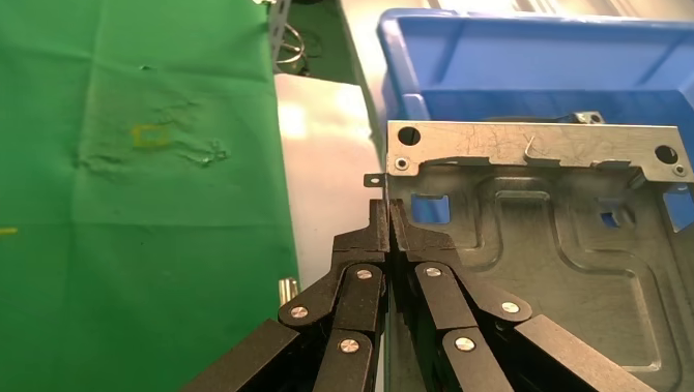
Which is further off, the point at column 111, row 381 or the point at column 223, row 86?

point at column 223, row 86

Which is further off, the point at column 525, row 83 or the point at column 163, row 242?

point at column 163, row 242

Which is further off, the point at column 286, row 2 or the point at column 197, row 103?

point at column 286, row 2

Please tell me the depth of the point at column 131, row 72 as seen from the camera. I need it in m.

0.718

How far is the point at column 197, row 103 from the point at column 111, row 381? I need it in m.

0.427

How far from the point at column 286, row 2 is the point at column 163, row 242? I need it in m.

0.527

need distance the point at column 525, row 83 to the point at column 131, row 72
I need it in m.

0.592

